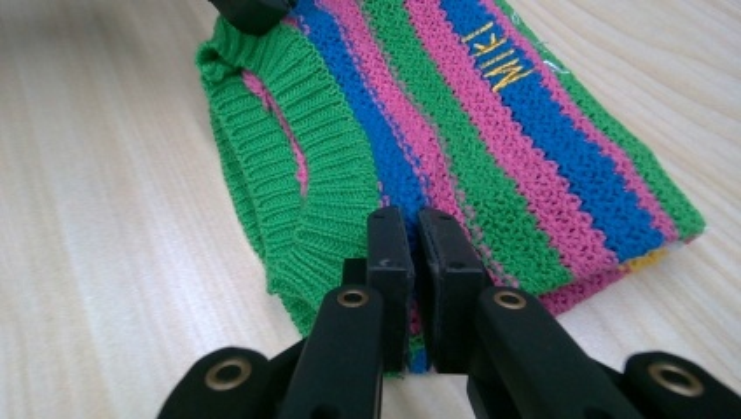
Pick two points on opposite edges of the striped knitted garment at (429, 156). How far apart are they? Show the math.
True size ≈ 13.0 cm
Opposite edges: (223, 174), (634, 139)
Size in pixels = √((634 - 223)² + (174 - 139)²) = 412 px
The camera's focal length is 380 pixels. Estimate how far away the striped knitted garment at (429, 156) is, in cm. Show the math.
Depth = focal length × true size / size in pixels = 380 × 13.0 / 412 = 12.0 cm
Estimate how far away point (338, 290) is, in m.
0.07
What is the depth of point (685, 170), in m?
0.14
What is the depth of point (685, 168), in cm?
14.2
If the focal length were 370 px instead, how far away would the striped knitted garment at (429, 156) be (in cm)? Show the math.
Depth = focal length × true size / size in pixels = 370 × 13.0 / 412 = 11.7 cm
